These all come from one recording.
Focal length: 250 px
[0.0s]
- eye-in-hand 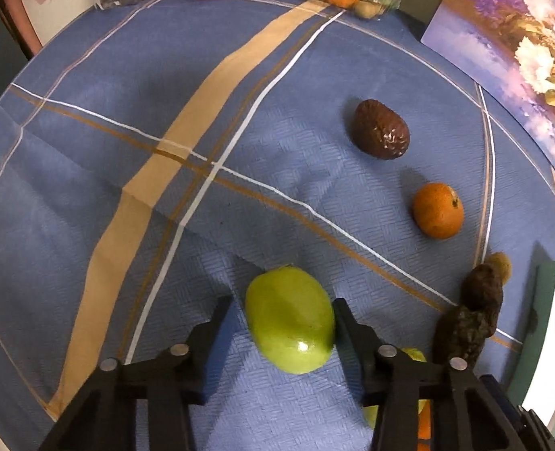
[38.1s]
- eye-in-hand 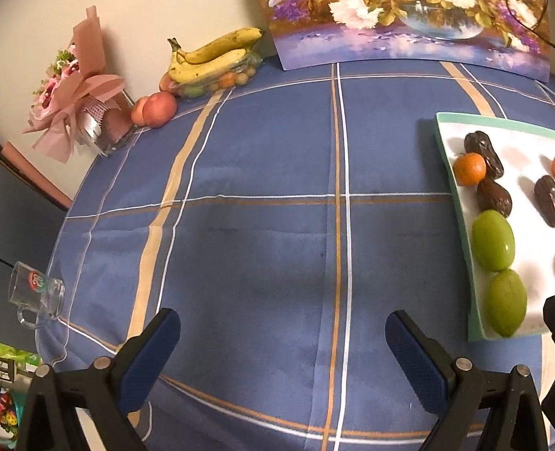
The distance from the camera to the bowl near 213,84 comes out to 423 millimeters.
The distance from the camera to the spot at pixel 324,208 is 234 millimeters.
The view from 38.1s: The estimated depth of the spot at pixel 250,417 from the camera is 159 millimeters.
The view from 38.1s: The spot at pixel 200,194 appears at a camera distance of 299 millimeters.
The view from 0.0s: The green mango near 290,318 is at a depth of 95 millimeters.
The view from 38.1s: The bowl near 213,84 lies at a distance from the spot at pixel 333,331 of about 470 millimeters.
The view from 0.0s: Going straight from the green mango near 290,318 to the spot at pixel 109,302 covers 104 millimeters.
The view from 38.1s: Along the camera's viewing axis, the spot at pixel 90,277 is 310 millimeters out.
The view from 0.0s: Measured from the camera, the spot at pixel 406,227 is 140 millimeters away.
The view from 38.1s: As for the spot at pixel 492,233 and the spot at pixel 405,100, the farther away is the spot at pixel 405,100.
